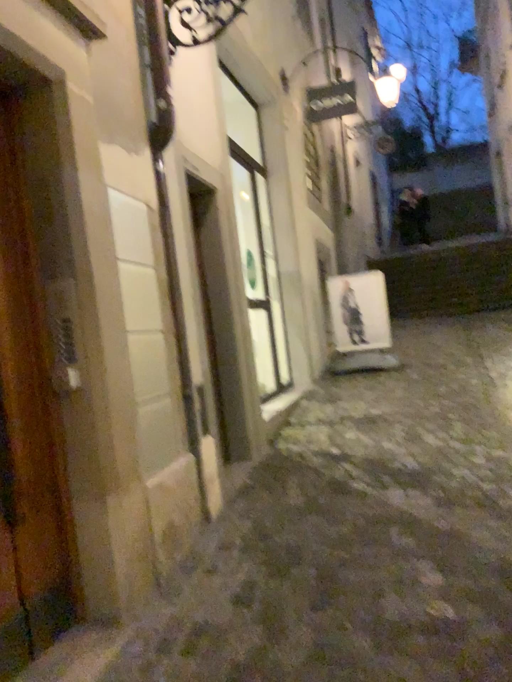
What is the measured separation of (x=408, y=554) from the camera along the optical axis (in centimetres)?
249

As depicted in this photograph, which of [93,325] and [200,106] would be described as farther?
[200,106]

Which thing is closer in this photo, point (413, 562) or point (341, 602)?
point (341, 602)

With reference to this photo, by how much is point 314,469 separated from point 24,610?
79.4 inches

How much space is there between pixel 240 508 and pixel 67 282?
1.63 metres

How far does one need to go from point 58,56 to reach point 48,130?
275 mm

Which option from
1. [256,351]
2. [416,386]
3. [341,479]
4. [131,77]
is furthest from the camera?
[416,386]

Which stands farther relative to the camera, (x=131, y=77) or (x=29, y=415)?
(x=131, y=77)

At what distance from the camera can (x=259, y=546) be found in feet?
8.77

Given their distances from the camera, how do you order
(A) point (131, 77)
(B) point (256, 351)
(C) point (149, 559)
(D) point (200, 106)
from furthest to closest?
(B) point (256, 351) → (D) point (200, 106) → (A) point (131, 77) → (C) point (149, 559)

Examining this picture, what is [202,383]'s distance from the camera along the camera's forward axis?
316 centimetres

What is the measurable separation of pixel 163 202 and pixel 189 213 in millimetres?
973

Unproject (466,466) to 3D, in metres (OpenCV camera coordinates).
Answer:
(1.29, 0.81, 3.44)

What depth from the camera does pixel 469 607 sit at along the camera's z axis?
2.07 meters

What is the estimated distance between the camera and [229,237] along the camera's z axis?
3.94m

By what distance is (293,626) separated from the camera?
2.07m

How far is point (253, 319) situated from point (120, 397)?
236cm

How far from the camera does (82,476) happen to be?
2.21 m

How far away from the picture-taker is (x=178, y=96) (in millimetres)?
3613

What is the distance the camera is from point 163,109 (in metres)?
3.01

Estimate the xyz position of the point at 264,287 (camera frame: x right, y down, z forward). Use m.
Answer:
(0.08, -0.39, 4.87)

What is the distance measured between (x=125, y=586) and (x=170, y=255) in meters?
1.59

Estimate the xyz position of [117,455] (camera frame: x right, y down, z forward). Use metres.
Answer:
(-0.54, 0.48, 2.22)
